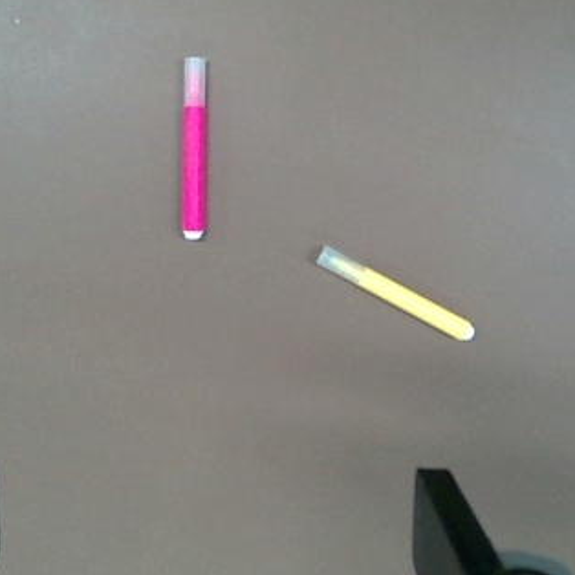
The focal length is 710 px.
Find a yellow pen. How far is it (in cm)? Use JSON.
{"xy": [332, 260], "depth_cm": 54.0}
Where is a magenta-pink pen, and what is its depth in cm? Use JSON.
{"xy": [193, 65], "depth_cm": 52.1}
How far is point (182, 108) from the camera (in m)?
0.53
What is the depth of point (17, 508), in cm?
55.4
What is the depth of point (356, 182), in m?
0.54
